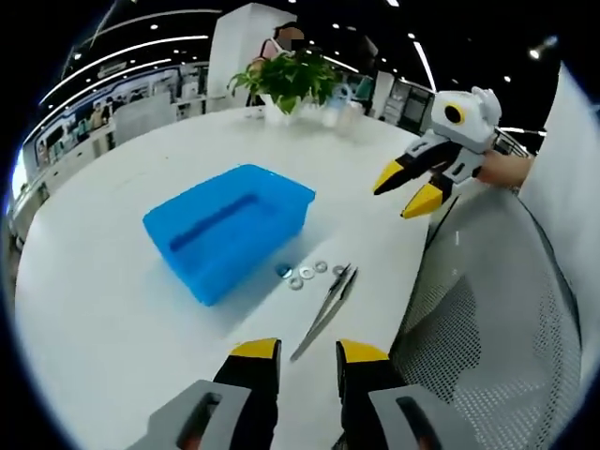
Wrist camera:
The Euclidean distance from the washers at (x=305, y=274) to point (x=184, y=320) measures 0.13 m.
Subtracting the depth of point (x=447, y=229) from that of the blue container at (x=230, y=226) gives -0.04 m.
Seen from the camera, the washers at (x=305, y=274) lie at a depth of 0.21 m.
